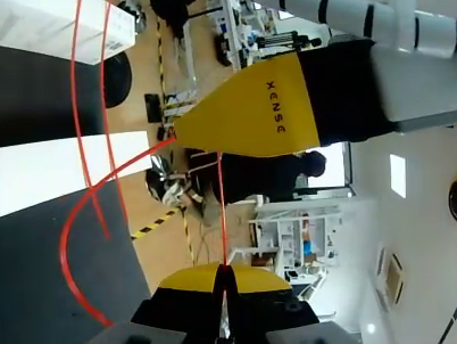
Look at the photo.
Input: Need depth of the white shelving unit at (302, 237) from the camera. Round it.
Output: 4.21 m
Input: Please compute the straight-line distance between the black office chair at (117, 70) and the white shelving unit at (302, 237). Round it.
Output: 4.25 m
